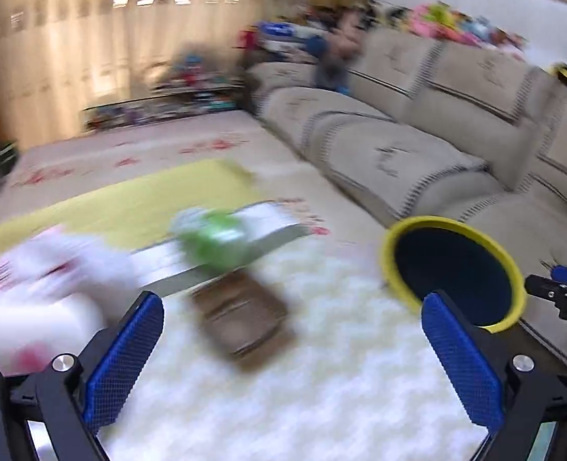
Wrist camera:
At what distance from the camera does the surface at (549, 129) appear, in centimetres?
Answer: 97 centimetres
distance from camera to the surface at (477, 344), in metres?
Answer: 0.07 metres
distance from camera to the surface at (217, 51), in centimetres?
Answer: 241 centimetres
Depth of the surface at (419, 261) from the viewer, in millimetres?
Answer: 513 millimetres
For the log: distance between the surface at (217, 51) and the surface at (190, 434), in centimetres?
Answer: 285 centimetres
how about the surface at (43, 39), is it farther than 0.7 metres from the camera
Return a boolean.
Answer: true
